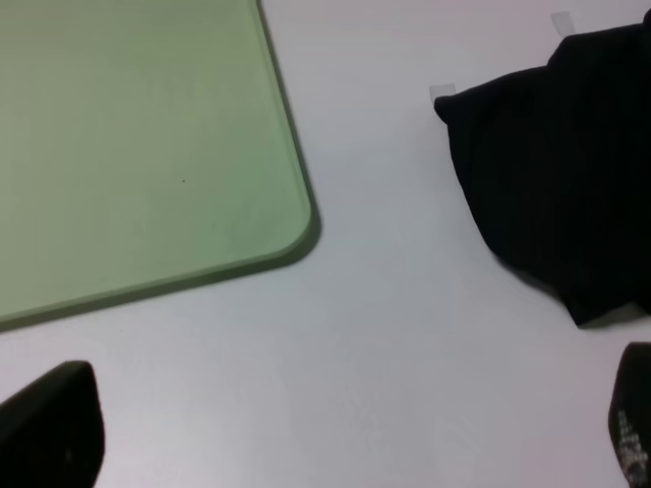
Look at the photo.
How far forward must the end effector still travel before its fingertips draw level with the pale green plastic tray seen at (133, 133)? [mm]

Approx. 341 mm.

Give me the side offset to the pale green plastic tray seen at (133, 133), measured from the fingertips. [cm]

Maybe 14.3 cm left.

